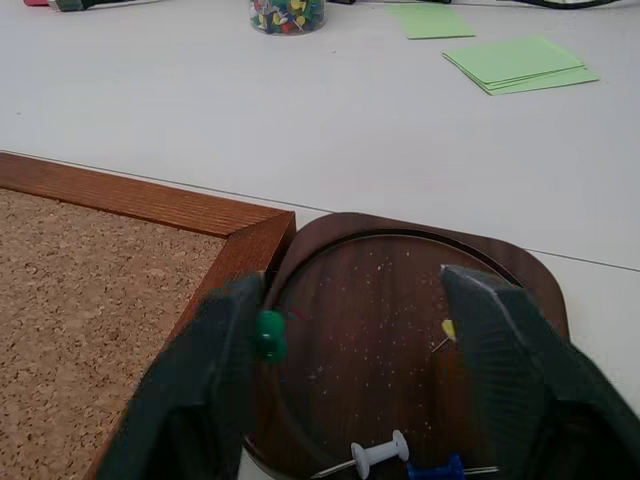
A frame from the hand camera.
point (181, 313) depth estimate (cm) = 12
extra camera distance point (424, 197) compared to point (518, 343) (cm) = 12
real distance point (331, 235) to point (424, 197) (cm) = 6
sensor-to-point (331, 235) distance (cm) = 15
point (90, 310) distance from point (289, 36) (cm) = 28
shallower of point (39, 216) and point (90, 310) = point (90, 310)
point (289, 36) depth (cm) = 32
